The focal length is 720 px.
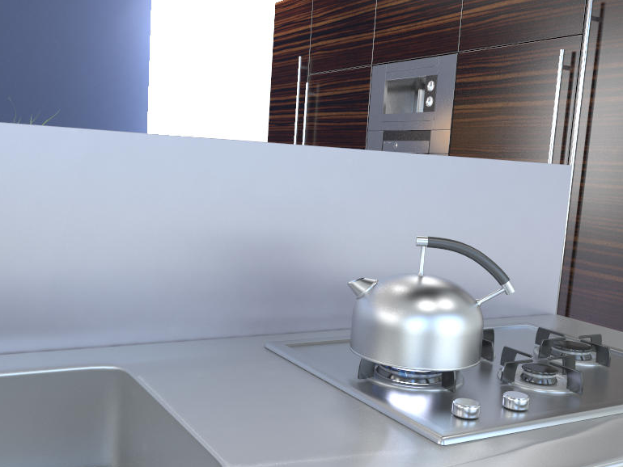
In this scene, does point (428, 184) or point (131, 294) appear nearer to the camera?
point (131, 294)

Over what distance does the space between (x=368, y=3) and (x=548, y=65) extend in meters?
1.60

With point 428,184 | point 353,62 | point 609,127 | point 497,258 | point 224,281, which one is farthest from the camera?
point 353,62

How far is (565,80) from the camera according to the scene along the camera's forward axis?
3.31 metres

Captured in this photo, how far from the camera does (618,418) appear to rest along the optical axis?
1.09 metres

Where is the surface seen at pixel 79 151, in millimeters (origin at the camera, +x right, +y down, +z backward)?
(-401, -142, -1240)

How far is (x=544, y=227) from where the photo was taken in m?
1.85

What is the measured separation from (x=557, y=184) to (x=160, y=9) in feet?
22.8

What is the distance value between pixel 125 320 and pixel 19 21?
6592 mm

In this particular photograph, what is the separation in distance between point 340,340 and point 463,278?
1.46ft

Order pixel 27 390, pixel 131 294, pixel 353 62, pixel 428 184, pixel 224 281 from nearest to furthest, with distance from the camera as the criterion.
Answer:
1. pixel 27 390
2. pixel 131 294
3. pixel 224 281
4. pixel 428 184
5. pixel 353 62

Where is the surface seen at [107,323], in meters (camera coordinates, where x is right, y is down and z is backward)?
(-0.37, 0.16, -1.30)

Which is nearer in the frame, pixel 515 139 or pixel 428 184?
pixel 428 184

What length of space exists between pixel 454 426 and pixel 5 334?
761 millimetres

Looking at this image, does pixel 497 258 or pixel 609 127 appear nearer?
pixel 497 258

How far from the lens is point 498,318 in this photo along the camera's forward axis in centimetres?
179

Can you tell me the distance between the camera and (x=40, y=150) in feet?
3.96

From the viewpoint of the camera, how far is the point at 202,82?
23.6 ft

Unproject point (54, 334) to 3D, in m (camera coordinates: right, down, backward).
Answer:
(-0.45, 0.18, -1.25)

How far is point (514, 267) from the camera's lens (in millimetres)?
1812

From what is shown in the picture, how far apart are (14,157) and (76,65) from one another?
661cm

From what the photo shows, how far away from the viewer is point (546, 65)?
340 cm

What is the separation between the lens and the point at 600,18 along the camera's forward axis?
3152mm
